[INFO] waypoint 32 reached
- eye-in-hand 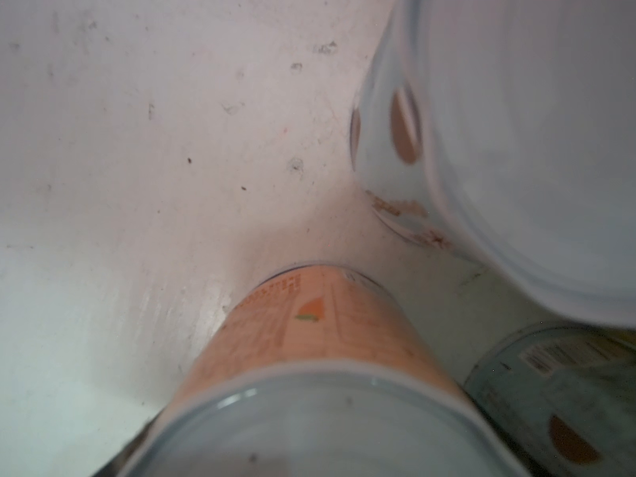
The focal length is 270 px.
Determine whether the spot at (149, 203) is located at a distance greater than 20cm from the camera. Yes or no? No
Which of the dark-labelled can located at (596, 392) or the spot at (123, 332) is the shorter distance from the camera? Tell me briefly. The dark-labelled can located at (596, 392) is in front.
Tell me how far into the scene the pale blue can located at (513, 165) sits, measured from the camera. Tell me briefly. It's about 3.7cm away.
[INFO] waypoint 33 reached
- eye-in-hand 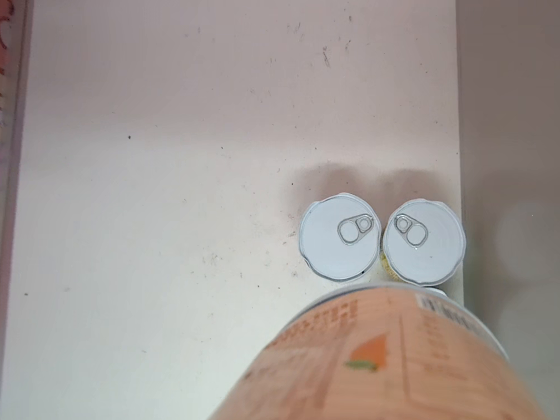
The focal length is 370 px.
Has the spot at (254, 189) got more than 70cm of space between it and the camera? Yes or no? No
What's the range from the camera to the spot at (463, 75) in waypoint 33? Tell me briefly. The spot at (463, 75) in waypoint 33 sits about 37.3cm away.
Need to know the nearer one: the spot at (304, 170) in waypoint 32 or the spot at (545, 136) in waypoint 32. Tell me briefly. The spot at (545, 136) in waypoint 32, it seems.
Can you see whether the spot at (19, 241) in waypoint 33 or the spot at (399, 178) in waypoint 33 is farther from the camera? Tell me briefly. Looks like the spot at (19, 241) in waypoint 33.
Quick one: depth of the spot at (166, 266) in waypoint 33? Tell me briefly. Looks like 41.7cm.
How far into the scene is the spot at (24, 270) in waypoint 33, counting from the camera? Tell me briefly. About 44.4cm.
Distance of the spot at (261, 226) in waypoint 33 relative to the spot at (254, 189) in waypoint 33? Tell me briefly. My estimate is 3.8cm.
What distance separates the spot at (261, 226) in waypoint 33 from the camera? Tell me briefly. Its depth is about 40.6cm.
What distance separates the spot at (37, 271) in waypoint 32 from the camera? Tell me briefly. 10.0cm.
